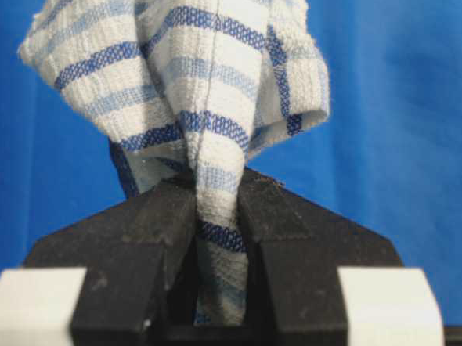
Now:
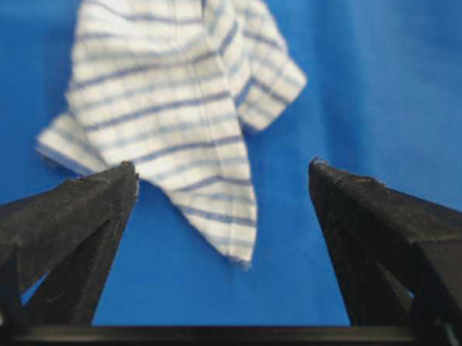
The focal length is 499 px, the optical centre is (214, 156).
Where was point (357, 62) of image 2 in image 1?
[356, 123]
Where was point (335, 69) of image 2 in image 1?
[339, 127]
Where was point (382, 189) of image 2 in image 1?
on the gripper
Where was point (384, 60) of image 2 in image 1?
[377, 123]
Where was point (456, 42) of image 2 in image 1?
[432, 112]
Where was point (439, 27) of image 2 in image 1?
[420, 100]
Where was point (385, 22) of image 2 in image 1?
[379, 94]
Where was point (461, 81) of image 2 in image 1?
[434, 142]
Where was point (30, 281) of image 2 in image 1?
on the gripper
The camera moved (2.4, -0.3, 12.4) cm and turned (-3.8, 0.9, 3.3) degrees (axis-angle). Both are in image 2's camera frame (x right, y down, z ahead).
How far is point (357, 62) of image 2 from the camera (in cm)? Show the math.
Match in image 1: (356, 123)
Lens distortion: small
Without the rotation = (356, 123) rotated by (3.8, -0.9, -3.3) degrees = (345, 82)
Disparity in y = 82 - 62 = 20 px
Pixels from centre = 82 - 156 = -74 px
Depth = (focal length · move down - pixels from centre · move ahead) / disparity = (499 · (-0.3) - (-74) · 12.4) / 20 = (-149.7 - (-917.6)) / 20 = 767.9 / 20 = 38.4 cm
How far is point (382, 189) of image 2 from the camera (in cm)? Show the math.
Match in image 1: it moves with the camera, so can't triangulate
Depth ≈ 12.7 cm
